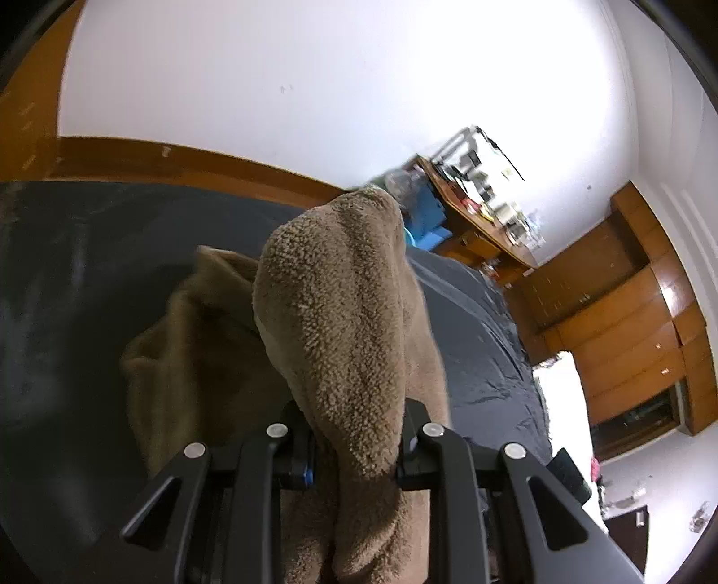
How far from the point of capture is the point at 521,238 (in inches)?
87.20

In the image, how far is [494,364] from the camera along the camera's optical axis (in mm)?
557

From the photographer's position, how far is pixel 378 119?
4.360 feet

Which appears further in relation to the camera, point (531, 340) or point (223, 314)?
point (531, 340)

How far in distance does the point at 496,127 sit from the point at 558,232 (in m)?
2.365

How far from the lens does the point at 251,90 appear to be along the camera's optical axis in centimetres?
99.0

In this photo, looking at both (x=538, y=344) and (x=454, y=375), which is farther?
(x=538, y=344)

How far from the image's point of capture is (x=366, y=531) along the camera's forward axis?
2.63 inches

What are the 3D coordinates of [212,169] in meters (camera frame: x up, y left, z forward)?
(0.753, 0.810, 1.303)

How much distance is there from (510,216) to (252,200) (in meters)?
2.388

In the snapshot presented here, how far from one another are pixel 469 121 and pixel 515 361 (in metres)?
1.561

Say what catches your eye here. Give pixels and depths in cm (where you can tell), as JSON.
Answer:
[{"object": "dark bed", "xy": [67, 292]}, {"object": "wooden headboard", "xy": [180, 157], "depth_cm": 114.6}, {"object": "tan fleece garment", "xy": [341, 315], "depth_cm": 8.1}, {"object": "cluttered wooden desk", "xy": [485, 216], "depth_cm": 183.9}]

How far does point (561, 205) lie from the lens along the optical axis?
7.804ft

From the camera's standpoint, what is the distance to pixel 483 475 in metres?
0.061

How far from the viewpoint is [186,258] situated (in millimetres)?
279

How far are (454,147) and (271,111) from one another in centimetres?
119.8

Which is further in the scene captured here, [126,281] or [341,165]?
[341,165]

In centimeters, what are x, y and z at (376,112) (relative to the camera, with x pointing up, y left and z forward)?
(106.2, -13.3, 128.4)
